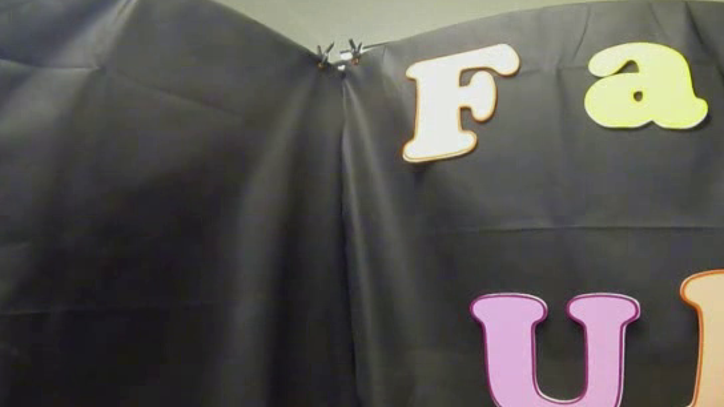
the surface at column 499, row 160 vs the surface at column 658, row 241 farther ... surface at column 499, row 160
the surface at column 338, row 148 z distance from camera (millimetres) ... 1039
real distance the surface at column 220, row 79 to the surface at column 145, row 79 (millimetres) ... 171
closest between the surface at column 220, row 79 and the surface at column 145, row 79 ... surface at column 145, row 79
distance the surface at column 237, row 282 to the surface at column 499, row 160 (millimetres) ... 533
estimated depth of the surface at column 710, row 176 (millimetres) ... 534
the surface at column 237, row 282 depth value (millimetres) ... 672
